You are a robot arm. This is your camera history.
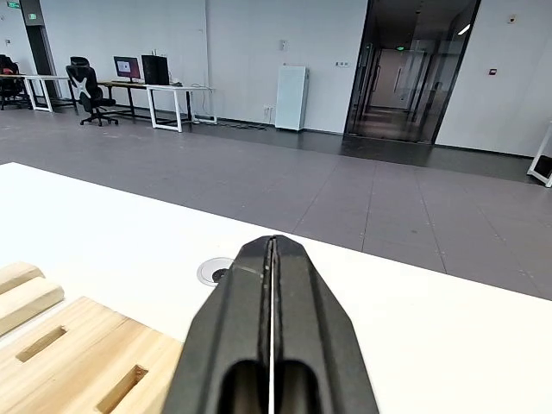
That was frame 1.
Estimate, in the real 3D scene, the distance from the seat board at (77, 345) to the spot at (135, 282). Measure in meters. 0.10 meters
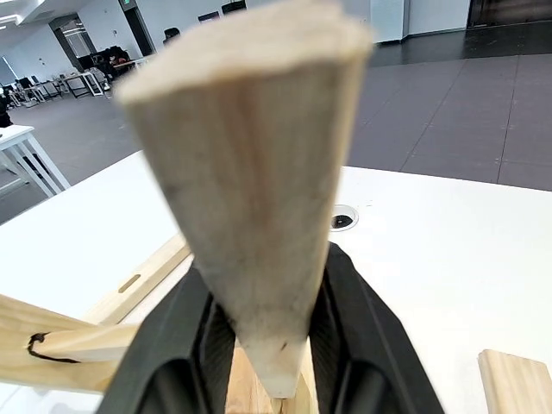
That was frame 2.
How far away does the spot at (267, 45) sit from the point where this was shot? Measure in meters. 0.04 meters
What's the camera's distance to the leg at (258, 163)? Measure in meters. 0.04 meters
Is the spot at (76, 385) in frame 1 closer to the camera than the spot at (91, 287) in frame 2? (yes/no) yes
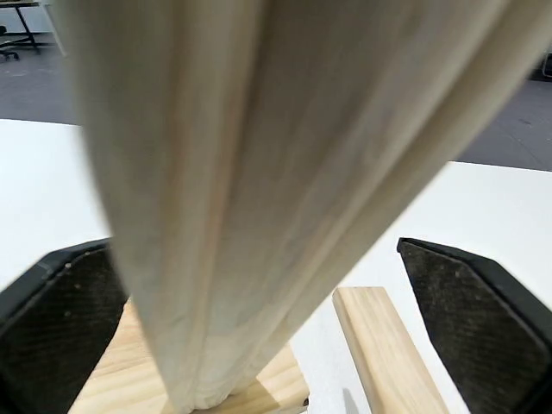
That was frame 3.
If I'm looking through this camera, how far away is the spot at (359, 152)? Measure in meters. 0.04 meters
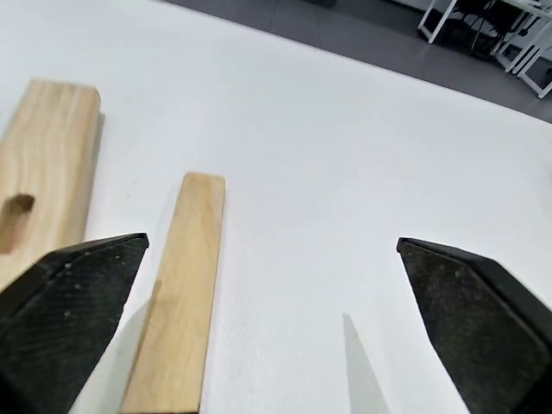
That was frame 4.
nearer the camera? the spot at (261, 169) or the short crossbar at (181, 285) the short crossbar at (181, 285)
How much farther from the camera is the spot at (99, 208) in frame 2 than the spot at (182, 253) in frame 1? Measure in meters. 0.14 meters
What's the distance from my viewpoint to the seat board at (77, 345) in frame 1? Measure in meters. 0.20 meters
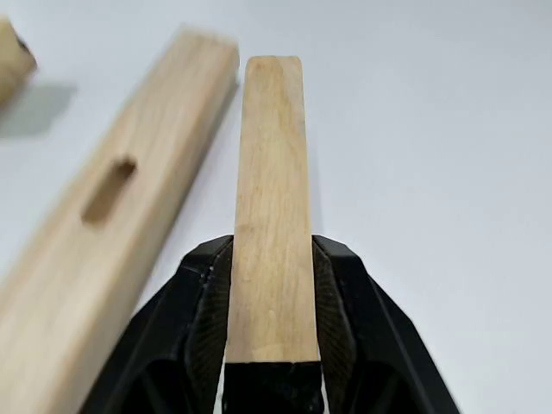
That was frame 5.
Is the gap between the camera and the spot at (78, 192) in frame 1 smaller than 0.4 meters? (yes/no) no
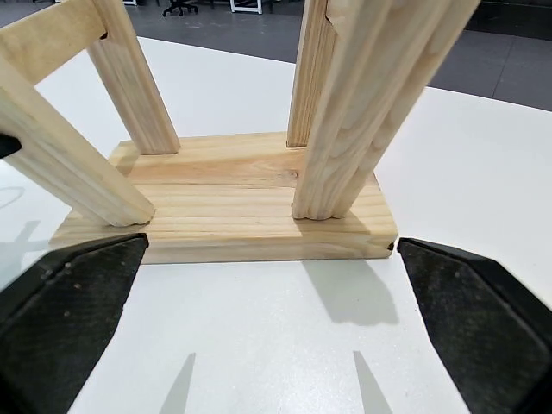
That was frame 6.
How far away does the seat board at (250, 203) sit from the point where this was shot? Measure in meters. 0.19 meters
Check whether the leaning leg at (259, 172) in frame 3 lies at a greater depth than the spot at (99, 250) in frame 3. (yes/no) no
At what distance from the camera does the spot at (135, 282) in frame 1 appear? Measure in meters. 0.30 meters
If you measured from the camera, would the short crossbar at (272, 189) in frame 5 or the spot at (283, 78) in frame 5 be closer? the short crossbar at (272, 189) in frame 5
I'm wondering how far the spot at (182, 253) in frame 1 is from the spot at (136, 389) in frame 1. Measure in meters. 0.20 meters
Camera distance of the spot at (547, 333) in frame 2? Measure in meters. 0.20 meters
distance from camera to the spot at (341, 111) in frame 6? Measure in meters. 0.11 meters
